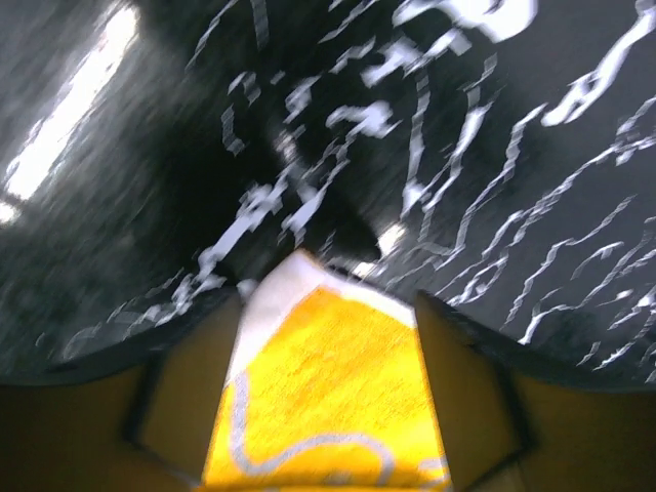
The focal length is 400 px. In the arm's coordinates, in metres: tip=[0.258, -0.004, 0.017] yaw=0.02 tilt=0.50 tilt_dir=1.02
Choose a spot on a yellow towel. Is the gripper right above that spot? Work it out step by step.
Yellow towel: pixel (326, 405)
Going straight down, the gripper lands at: (317, 288)
Offset right in the image ≈ 0.004 m
Offset up in the image ≈ -0.065 m
Image right, in the arm's axes = (cos(yaw), sin(yaw)) = (cos(0.02), sin(0.02)) = (1.000, 0.020)
Image up, in the arm's axes = (-sin(yaw), cos(yaw)) = (-0.020, 1.000)
Move = offset right × image right + offset up × image up = 0.004 × (1.000, 0.020) + (-0.065) × (-0.020, 1.000) = (0.005, -0.065) m
New position = tip + move = (0.258, -0.004) + (0.005, -0.065) = (0.263, -0.069) m
Distance to move = √(0.005² + (-0.065)²) = 0.065 m
Lined up (within 0.02 m)? 0.065 ≥ 0.02, so no
